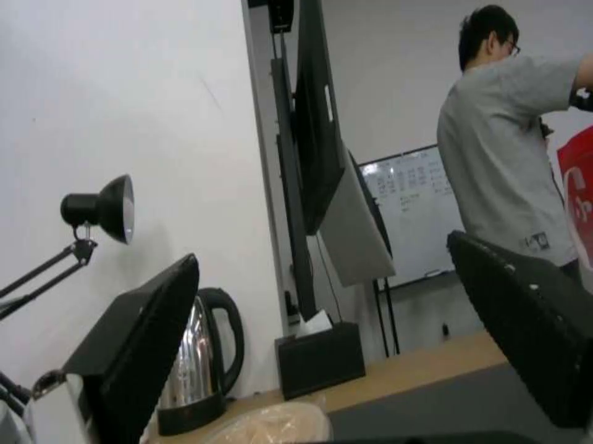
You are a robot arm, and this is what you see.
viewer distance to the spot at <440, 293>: 10.1 feet.
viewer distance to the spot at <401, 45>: 11.3 feet.
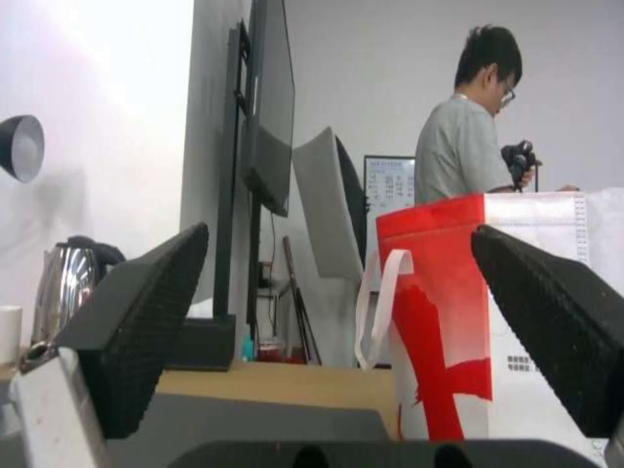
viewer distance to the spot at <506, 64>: 4.0 feet.
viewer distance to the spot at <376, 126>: 10.6 feet.
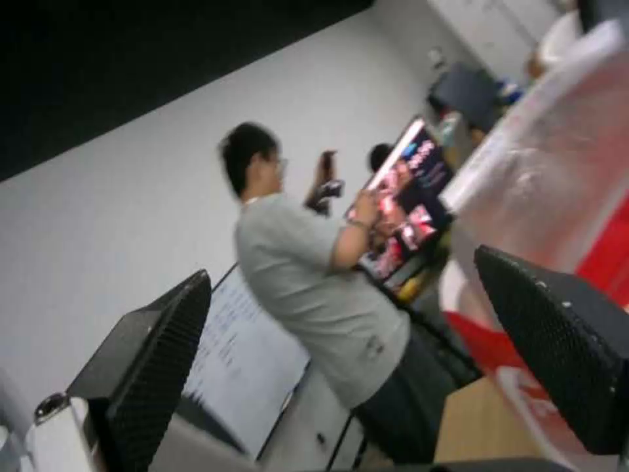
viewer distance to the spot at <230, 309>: 8.4 feet.
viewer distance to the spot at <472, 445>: 2.1 feet.
